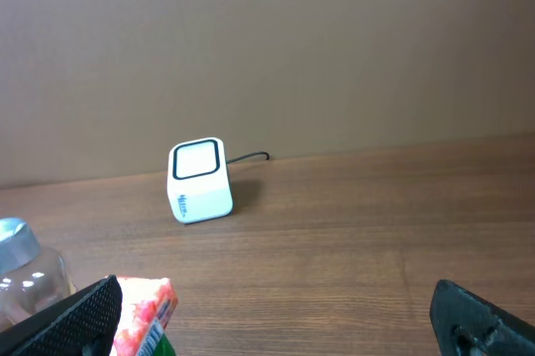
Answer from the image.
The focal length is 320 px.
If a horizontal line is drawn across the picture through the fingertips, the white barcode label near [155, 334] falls below it.
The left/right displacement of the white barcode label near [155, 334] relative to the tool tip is 7.3 centimeters left.
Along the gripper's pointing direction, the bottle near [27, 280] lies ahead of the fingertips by 8.8 centimeters.
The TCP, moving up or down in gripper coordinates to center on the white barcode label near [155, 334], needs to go 9.6 centimeters down.
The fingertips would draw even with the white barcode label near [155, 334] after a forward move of 6.3 centimeters.
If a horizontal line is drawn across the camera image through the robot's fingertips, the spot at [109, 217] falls above it.
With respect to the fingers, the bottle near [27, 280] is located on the left.
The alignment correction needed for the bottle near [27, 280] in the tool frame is 16.3 centimeters left and 7.6 centimeters down.
